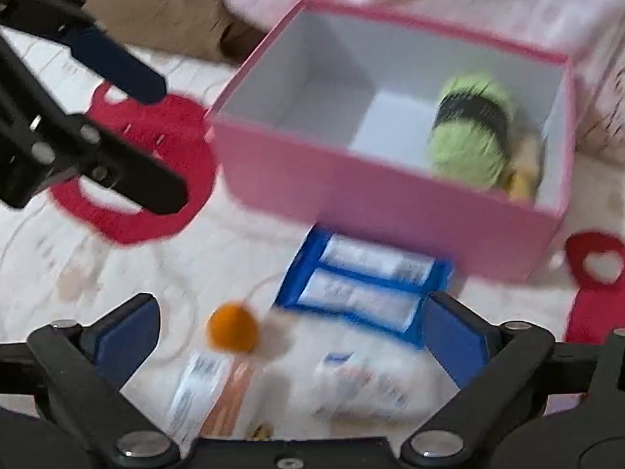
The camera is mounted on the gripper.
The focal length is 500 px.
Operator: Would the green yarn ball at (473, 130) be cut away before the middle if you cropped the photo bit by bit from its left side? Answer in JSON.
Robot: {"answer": "no"}
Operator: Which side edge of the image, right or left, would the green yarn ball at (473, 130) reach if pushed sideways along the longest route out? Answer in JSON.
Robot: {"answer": "left"}
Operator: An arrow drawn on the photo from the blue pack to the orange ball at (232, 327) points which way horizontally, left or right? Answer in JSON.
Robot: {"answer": "left"}
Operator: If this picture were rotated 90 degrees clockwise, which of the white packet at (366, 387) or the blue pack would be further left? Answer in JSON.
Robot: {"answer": "the white packet"}
